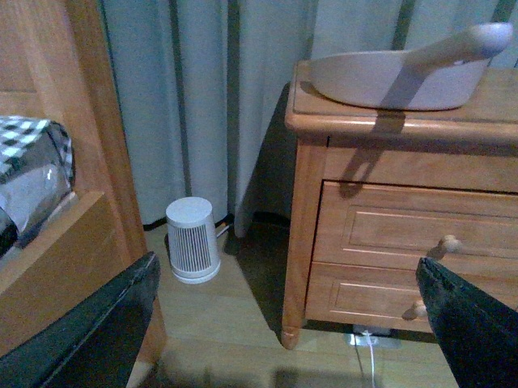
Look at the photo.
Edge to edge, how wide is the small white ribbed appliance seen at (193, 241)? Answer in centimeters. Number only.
12.1
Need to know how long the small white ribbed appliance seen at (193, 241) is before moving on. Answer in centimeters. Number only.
22.3
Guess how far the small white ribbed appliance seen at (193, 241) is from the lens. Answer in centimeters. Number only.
78.1
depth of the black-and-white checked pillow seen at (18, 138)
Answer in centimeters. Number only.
33.4
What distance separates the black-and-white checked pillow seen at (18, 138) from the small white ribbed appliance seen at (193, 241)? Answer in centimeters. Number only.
48.6
